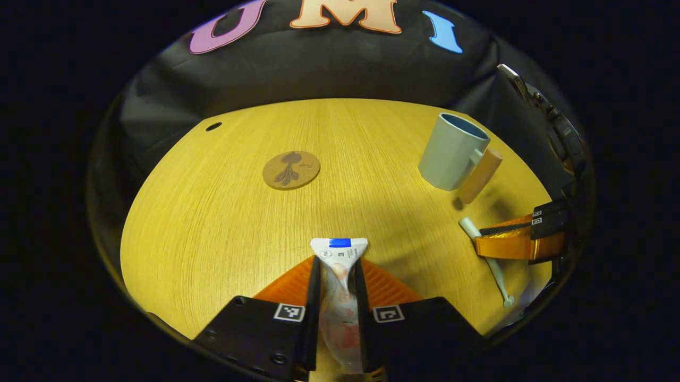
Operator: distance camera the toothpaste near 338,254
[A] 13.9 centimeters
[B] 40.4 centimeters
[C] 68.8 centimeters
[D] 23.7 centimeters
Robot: A
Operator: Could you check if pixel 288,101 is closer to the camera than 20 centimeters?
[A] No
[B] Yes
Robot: A
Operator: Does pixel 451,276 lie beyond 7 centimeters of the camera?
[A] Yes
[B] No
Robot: A
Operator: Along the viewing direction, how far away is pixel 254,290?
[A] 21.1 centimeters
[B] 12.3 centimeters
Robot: B
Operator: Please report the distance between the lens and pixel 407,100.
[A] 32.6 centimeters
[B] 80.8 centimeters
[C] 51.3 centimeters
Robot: C
